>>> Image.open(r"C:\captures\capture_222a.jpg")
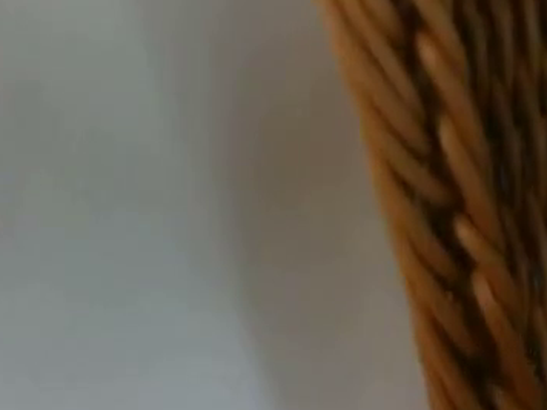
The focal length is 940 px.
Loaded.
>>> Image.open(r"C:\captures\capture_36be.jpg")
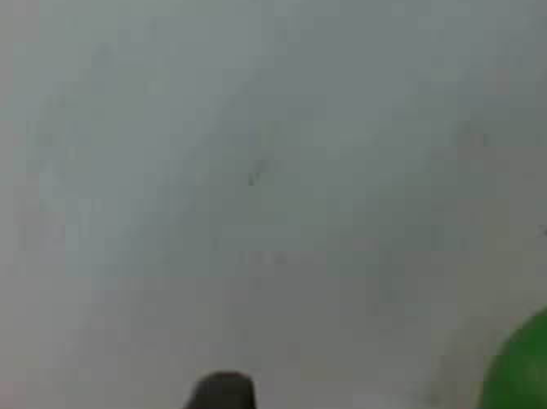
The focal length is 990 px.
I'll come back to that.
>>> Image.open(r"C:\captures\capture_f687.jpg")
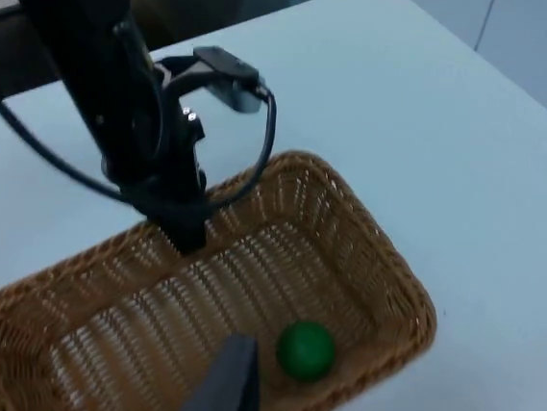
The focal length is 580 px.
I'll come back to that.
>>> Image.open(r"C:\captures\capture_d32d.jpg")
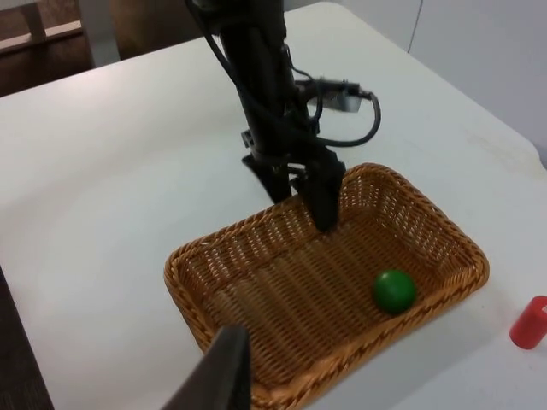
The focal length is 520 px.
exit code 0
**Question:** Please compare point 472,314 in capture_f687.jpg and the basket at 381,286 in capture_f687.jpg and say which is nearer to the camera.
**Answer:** basket at 381,286 in capture_f687.jpg

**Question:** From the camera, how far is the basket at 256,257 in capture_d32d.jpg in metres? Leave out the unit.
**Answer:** 0.577

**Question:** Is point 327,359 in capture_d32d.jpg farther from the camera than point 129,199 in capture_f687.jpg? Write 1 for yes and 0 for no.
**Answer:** 1

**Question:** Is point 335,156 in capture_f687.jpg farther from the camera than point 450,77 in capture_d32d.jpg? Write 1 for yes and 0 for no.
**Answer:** 0

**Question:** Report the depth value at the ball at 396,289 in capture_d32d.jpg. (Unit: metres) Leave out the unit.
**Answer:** 0.526

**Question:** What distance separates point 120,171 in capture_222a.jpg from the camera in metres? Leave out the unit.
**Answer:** 0.183

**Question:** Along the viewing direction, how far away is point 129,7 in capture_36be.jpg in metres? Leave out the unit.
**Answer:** 0.181

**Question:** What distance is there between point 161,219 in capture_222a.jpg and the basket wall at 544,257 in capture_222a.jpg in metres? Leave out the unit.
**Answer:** 0.078

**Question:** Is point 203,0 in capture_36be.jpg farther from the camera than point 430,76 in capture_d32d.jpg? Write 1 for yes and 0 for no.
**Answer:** 0

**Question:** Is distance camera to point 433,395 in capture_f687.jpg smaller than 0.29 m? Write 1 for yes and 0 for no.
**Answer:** 0

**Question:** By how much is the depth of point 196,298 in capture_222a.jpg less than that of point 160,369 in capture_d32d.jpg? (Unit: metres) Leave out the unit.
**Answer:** 0.319

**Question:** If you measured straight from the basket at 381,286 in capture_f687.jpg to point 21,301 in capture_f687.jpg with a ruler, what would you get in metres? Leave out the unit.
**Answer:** 0.276

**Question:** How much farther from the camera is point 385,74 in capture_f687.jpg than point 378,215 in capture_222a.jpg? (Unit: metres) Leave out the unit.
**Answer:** 0.606

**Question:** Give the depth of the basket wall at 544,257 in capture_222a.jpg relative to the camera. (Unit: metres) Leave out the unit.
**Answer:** 0.194

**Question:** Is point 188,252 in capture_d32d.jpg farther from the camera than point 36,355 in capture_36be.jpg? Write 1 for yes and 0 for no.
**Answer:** 1

